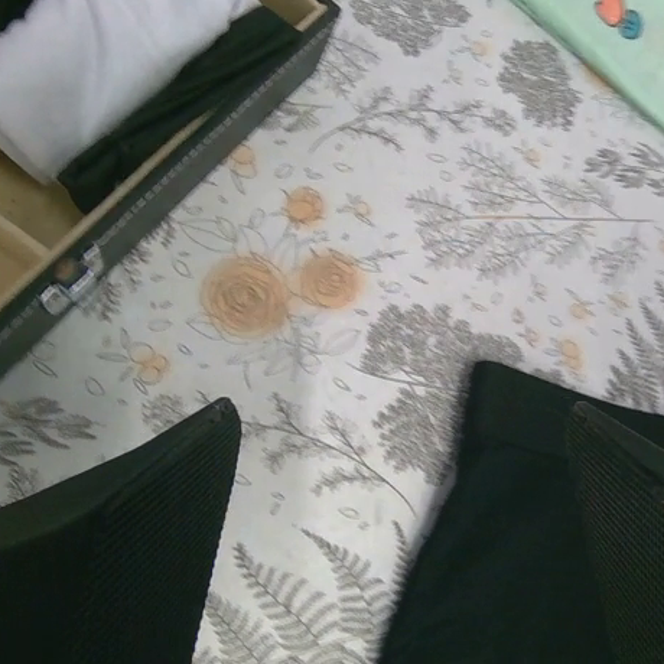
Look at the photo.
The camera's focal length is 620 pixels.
If an object sitting exactly at the photo's centre swapped places with the black cloth at (221, 75), which way would the black cloth at (221, 75) move, right or left?
A) left
B) right
B
Which way should the camera turn, right or left, for the flowery table cover at (455, 214) to still be visible after whatever is at the centre of the current view has left the frame?
A) left
B) right
B
